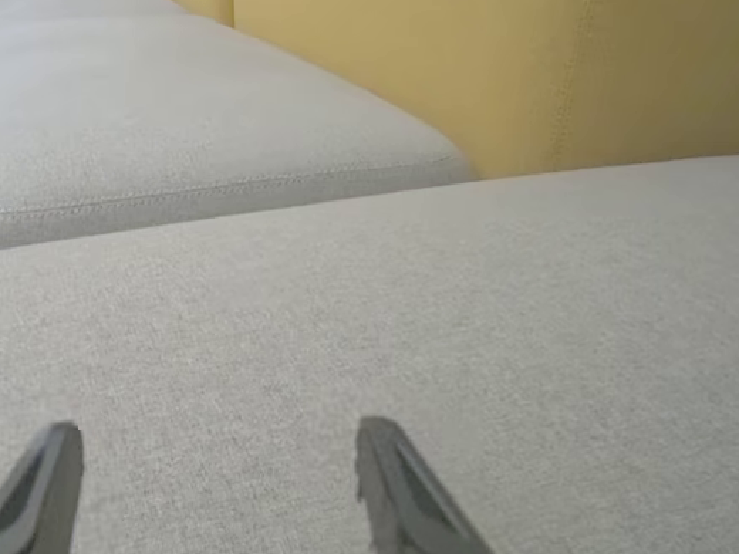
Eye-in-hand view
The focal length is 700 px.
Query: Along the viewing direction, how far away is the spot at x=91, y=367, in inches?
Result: 11.4in.
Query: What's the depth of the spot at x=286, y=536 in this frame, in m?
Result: 0.222m.
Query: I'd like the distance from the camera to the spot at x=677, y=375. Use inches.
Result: 12.7in.
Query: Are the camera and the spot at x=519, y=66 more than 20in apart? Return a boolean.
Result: True
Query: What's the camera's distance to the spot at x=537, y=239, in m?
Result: 0.440m.
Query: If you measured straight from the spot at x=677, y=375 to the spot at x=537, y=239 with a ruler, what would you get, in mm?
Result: 137mm.
